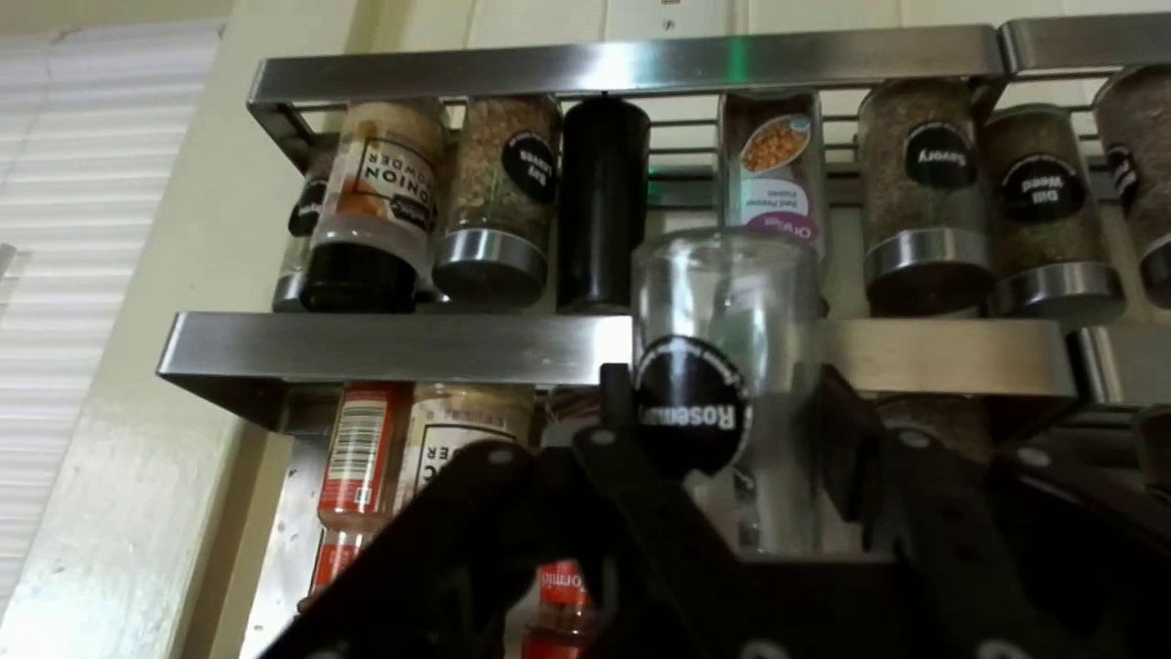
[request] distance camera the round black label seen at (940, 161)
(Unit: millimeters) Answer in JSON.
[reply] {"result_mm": 246}
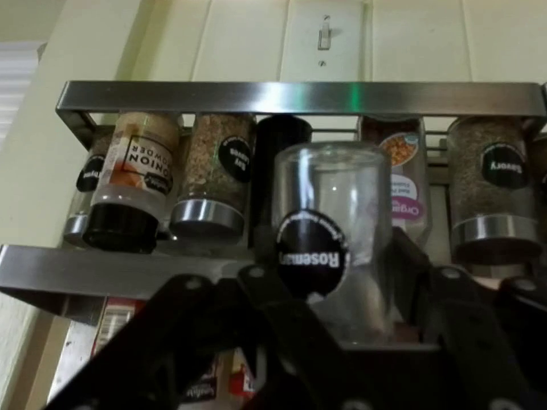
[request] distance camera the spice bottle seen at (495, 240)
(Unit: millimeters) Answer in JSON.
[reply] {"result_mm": 222}
